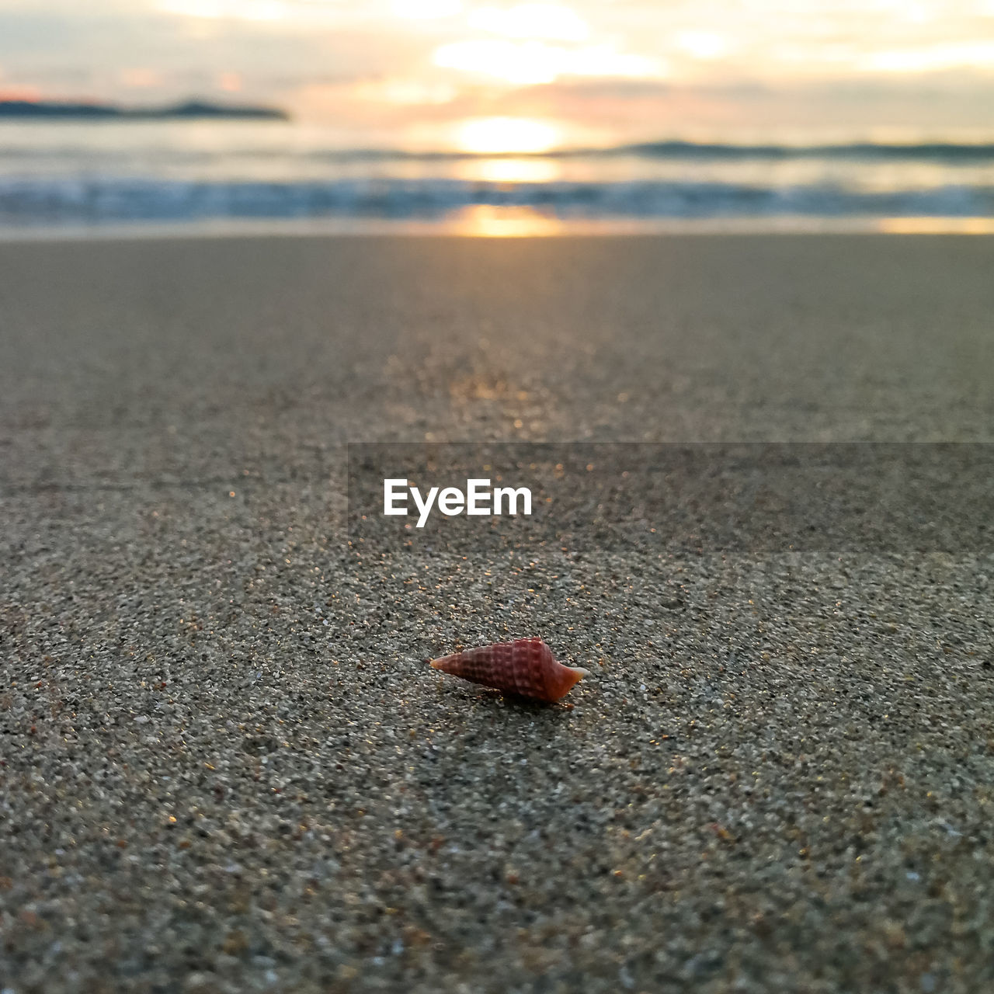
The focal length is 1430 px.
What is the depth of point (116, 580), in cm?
23.8
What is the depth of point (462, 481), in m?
0.27
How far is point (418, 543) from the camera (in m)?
0.25
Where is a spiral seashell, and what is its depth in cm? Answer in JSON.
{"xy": [515, 668], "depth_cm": 21.8}
